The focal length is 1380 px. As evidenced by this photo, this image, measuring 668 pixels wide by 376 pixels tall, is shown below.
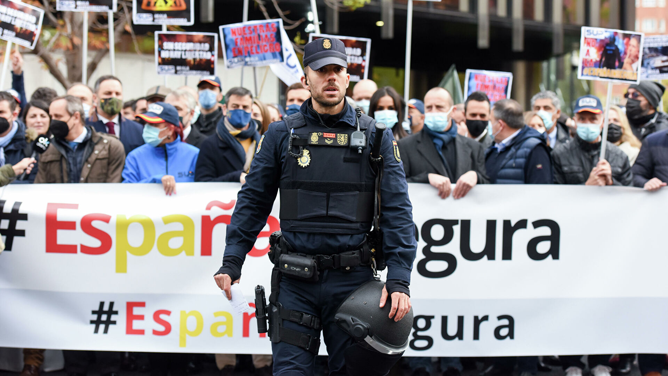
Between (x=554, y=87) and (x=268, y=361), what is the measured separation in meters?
36.6

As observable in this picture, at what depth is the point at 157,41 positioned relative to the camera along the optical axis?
52.2 ft

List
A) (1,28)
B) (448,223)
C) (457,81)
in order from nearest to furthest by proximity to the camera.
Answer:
1. (448,223)
2. (1,28)
3. (457,81)

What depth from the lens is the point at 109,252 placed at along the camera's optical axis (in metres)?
10.2

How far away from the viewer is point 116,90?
45.9 feet

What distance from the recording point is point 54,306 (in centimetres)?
1016

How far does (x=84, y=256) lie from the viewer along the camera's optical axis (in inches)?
401

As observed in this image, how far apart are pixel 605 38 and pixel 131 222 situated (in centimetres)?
407

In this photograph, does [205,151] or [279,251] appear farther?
[205,151]

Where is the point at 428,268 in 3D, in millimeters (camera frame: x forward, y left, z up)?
(10172, -695, -595)

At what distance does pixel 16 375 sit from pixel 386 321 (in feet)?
16.2

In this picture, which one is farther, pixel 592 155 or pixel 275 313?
pixel 592 155

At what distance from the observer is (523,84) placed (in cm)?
4856

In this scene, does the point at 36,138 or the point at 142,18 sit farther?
the point at 142,18

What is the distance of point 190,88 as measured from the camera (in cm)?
1562

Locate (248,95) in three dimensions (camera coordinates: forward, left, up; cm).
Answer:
(1152, 71, 77)

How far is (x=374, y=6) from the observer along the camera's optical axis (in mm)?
34719

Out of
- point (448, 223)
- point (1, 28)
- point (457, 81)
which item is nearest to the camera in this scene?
point (448, 223)

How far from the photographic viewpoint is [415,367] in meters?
10.6

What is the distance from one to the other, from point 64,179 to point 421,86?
3696cm

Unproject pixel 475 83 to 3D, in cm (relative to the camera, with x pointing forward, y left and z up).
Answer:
(1833, -188, 139)

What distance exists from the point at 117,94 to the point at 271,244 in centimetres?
727

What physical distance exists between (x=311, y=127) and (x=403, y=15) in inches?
1213
